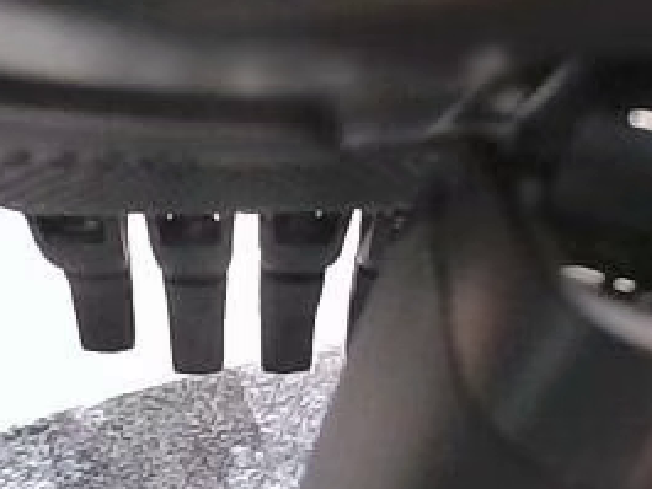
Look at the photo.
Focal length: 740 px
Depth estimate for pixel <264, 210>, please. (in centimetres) 8.2 centimetres
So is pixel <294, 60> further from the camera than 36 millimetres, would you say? yes
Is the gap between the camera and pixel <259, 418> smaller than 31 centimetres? no
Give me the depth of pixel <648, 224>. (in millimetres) 53 millimetres
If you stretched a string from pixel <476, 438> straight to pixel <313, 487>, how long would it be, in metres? 0.025 metres
